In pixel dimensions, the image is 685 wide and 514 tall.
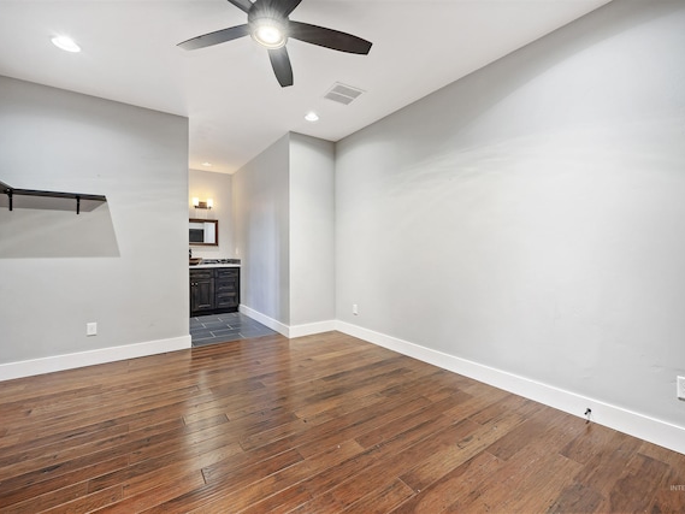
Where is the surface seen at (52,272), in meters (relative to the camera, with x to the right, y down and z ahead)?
(-2.88, 0.16, 3.04)

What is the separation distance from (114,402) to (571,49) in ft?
14.3

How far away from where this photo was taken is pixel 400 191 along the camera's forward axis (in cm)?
359

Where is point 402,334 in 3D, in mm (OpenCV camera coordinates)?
(704, 900, 3575)

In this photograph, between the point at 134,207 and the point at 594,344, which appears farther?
the point at 134,207

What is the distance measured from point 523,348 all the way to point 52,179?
15.2ft

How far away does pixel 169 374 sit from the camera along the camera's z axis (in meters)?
2.96

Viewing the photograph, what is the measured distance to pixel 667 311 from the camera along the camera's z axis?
1852 mm

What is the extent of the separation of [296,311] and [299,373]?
134cm

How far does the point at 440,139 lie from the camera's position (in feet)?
10.3

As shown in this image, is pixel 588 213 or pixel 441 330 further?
pixel 441 330

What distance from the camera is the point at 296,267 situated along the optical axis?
4.26m

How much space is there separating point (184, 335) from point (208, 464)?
236cm

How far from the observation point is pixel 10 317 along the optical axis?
113 inches

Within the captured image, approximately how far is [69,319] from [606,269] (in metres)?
4.71

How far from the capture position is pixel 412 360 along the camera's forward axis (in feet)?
10.9

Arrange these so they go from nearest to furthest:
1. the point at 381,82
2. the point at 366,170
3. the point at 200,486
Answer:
the point at 200,486
the point at 381,82
the point at 366,170

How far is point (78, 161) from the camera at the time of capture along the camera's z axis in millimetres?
3157

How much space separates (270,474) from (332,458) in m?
0.36

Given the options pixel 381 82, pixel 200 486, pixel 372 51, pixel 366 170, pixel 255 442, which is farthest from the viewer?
pixel 366 170

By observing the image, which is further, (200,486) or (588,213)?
(588,213)

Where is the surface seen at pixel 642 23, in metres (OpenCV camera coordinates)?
(1.89, -1.47, 1.92)

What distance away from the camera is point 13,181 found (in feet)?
9.46
